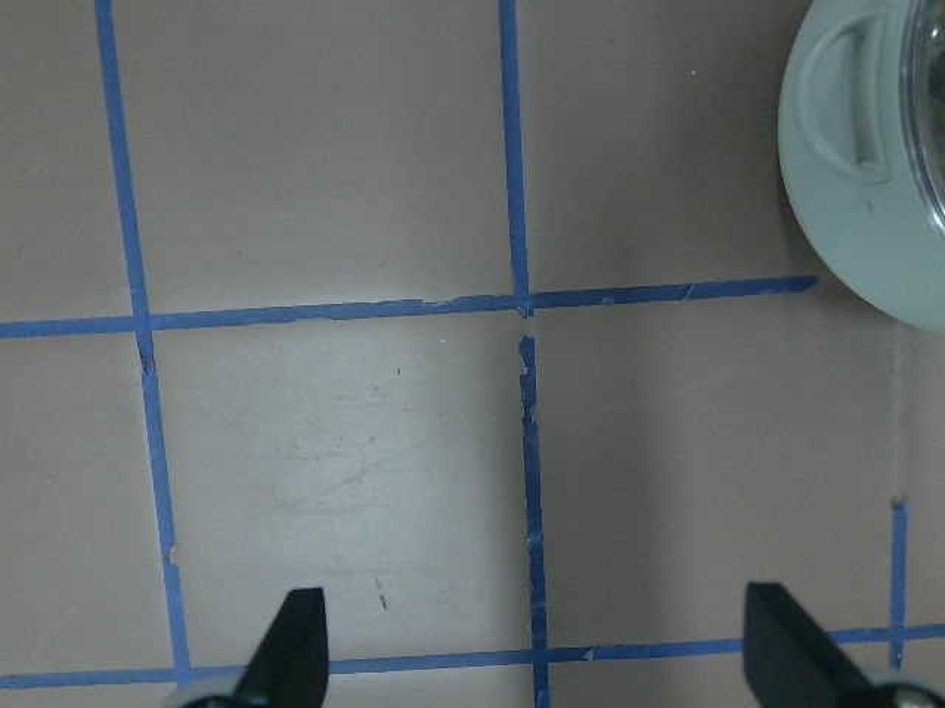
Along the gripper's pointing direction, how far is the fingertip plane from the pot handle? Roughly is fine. 8 inches
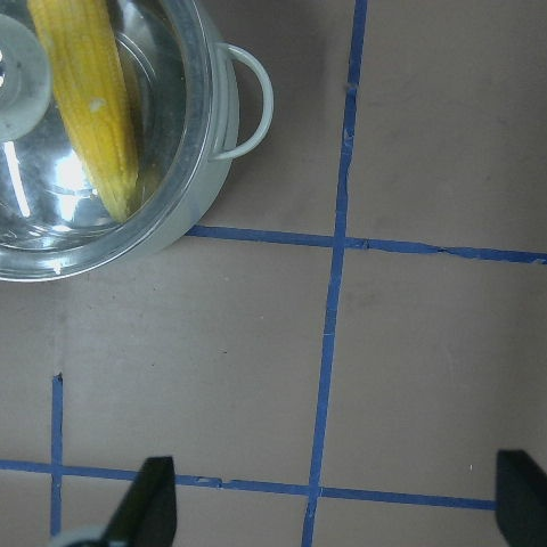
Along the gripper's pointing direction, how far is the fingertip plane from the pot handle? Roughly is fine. 7 inches
